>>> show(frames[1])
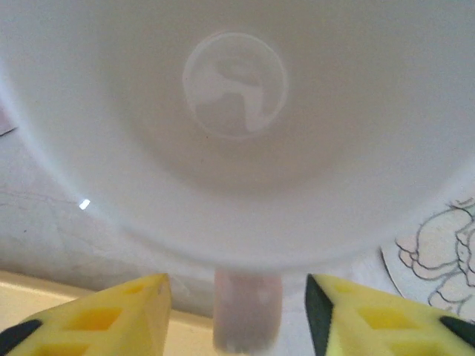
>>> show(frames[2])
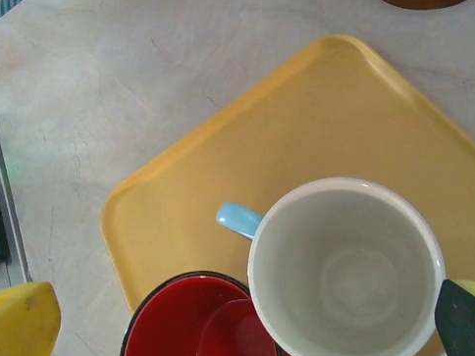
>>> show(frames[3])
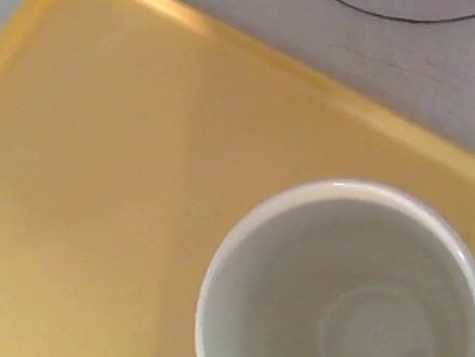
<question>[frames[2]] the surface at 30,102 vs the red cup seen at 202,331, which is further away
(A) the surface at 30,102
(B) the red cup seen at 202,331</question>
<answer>A</answer>
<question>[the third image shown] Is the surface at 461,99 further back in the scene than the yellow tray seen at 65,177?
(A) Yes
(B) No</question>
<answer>B</answer>
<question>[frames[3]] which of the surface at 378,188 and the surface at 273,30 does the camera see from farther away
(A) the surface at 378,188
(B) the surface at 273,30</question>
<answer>B</answer>
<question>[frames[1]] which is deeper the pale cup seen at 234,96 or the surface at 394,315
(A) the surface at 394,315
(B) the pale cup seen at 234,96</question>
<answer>B</answer>
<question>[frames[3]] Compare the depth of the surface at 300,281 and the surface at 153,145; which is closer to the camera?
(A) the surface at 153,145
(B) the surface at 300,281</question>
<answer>B</answer>
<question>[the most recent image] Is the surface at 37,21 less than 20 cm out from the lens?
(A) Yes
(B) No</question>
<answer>B</answer>
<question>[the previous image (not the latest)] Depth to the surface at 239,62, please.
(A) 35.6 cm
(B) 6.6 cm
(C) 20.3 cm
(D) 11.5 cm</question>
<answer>A</answer>
